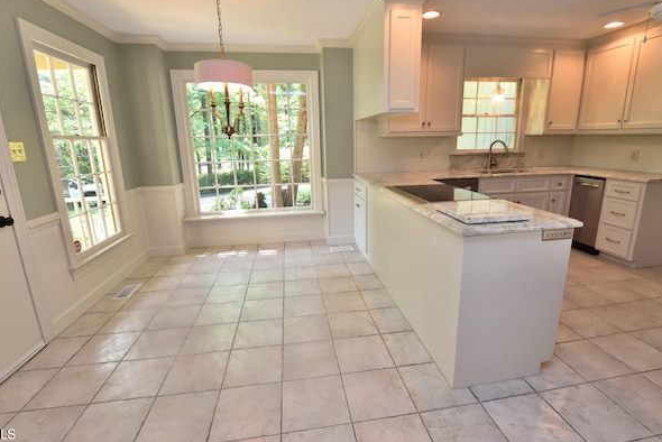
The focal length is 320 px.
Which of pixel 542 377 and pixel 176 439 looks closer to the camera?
pixel 176 439

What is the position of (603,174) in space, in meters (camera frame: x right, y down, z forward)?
(2.80, -0.48, 3.27)

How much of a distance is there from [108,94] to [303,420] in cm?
331

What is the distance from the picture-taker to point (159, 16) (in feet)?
9.21

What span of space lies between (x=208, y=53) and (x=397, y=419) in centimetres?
395

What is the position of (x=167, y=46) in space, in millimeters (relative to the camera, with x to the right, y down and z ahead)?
(-1794, -1925, 3580)

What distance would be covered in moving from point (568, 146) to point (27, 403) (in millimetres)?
5583

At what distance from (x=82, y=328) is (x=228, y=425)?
160 centimetres

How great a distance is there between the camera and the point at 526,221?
5.07 feet

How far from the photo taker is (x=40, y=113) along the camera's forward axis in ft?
7.47

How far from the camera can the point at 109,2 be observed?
2.54 metres

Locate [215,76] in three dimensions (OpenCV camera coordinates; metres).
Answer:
(-0.64, -0.81, 1.81)

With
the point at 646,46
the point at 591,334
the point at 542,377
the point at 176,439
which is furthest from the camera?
the point at 646,46

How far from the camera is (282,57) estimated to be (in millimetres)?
3761

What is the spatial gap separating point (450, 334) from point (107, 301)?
109 inches

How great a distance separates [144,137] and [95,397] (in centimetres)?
269

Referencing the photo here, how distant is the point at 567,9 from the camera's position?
2737 mm

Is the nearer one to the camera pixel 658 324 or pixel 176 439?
pixel 176 439

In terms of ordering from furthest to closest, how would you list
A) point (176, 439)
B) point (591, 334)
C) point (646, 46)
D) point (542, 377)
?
1. point (646, 46)
2. point (591, 334)
3. point (542, 377)
4. point (176, 439)

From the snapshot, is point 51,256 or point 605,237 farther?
point 605,237

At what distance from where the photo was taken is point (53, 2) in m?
2.42

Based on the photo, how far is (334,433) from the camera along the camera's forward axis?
1490 millimetres

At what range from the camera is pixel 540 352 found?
5.82 feet
